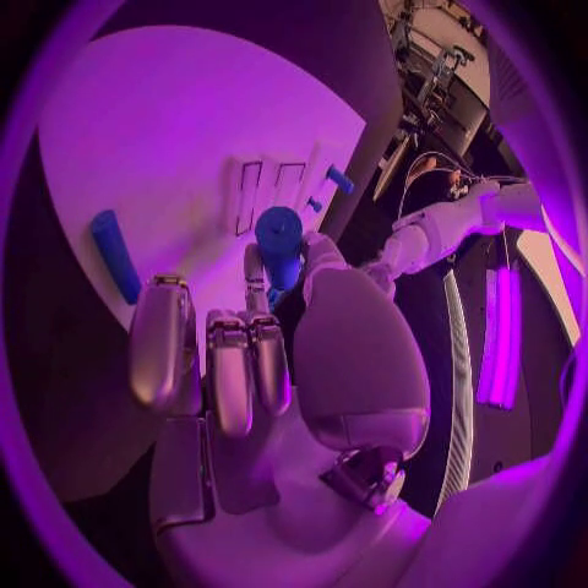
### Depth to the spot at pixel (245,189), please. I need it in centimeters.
11.5 centimeters

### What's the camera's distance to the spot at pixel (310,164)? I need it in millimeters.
179 millimeters

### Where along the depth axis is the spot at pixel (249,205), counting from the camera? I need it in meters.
0.130 meters

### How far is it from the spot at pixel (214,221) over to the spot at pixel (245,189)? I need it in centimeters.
3.4 centimeters

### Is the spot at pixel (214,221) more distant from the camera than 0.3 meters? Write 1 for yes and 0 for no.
0

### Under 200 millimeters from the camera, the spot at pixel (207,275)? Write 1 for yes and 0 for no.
1

